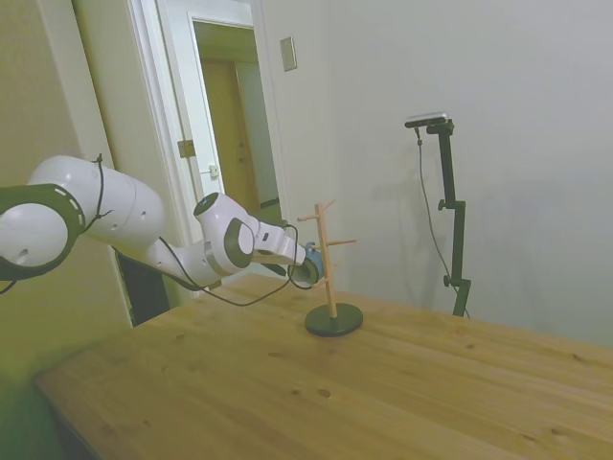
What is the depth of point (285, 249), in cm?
85.4
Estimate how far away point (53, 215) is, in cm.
41.4
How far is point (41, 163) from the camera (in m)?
0.495
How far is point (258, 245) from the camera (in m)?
0.849
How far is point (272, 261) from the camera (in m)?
0.933
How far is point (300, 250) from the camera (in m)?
0.882
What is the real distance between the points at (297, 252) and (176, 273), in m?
0.270
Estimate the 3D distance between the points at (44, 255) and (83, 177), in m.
0.134
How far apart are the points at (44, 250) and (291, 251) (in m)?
0.522
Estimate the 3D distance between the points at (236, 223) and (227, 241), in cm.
4.9
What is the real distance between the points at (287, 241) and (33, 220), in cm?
52.9
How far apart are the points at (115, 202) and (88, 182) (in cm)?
4.3
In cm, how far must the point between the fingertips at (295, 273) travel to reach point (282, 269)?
4.2
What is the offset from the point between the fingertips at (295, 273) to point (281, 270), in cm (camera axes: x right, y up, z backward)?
-4.0, 0.6, -1.3
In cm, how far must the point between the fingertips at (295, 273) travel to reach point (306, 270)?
5.4
